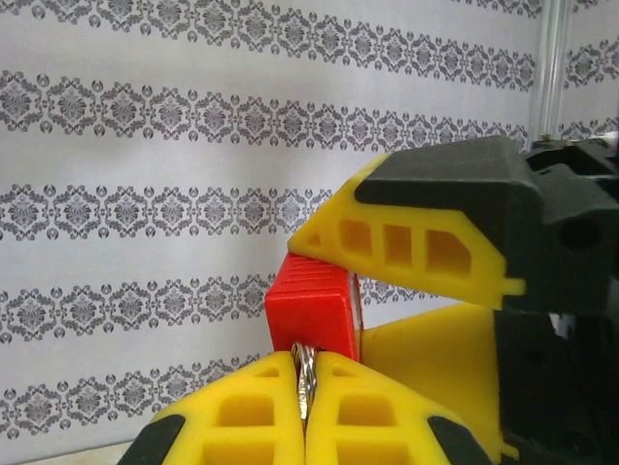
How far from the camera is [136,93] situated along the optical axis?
19.82 inches

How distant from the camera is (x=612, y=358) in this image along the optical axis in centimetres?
7.9

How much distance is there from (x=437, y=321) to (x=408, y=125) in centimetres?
59.9

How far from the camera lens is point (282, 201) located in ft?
1.972

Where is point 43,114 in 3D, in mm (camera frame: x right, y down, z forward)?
(-331, -147, 465)

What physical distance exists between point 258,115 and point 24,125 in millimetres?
299

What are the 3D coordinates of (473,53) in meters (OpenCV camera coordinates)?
(0.299, -0.325, 0.699)

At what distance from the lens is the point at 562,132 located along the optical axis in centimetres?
74.0

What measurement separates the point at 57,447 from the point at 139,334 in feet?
0.616

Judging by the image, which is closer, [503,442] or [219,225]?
[503,442]

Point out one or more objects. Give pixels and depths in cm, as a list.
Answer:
- key [306,380]: 7.7 cm

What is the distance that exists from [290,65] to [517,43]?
46.5 centimetres

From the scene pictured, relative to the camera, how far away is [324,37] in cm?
59.3

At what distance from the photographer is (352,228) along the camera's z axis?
0.098 metres

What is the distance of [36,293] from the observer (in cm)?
48.7

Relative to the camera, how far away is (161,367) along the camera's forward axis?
56.1 cm

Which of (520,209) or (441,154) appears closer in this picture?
(520,209)

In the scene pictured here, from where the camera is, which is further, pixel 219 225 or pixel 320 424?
pixel 219 225
